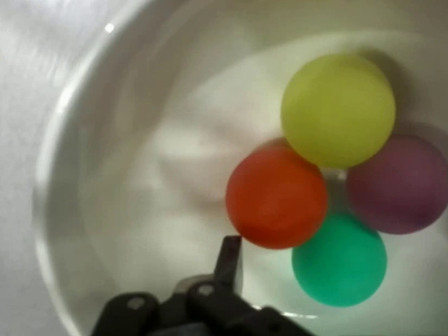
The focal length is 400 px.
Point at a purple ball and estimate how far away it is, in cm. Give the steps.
Location: (398, 184)
Endpoints: (361, 219), (443, 156)
Span in pixels = √((443 - 361)² + (219 - 156)²) = 103 px
Real span ≈ 3.9 cm
Depth = focal length × real span / span in pixels = 400 × 3.9 / 103 = 15.1 cm
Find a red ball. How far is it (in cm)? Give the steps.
Location: (276, 195)
Endpoints: (236, 167), (316, 230)
Span in pixels = √((316 - 236)² + (230 - 167)²) = 102 px
Real span ≈ 3.8 cm
Depth = focal length × real span / span in pixels = 400 × 3.8 / 102 = 14.9 cm
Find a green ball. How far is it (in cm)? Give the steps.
Location: (339, 261)
Endpoints: (312, 298), (368, 228)
Span in pixels = √((368 - 312)² + (298 - 228)²) = 90 px
Real span ≈ 3.7 cm
Depth = focal length × real span / span in pixels = 400 × 3.7 / 90 = 16.4 cm
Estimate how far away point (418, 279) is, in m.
0.184
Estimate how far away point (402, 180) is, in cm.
14.8
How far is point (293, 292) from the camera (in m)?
0.191
